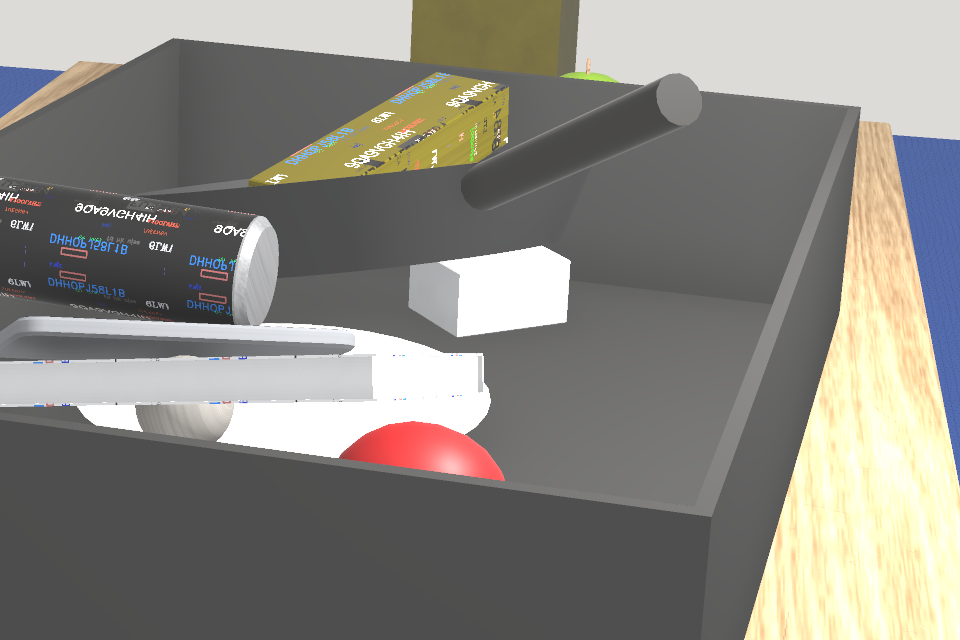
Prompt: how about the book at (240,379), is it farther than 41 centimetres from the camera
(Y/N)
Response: Y

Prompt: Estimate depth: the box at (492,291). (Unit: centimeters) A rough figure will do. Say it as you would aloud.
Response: One hundred twenty-five centimetres

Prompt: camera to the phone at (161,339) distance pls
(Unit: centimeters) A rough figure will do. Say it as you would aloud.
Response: Ninety-eight centimetres

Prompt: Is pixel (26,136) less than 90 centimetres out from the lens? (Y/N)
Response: N

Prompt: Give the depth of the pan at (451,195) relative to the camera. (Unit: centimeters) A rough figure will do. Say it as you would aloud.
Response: One hundred nine centimetres

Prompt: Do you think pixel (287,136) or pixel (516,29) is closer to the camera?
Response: Pixel (287,136)

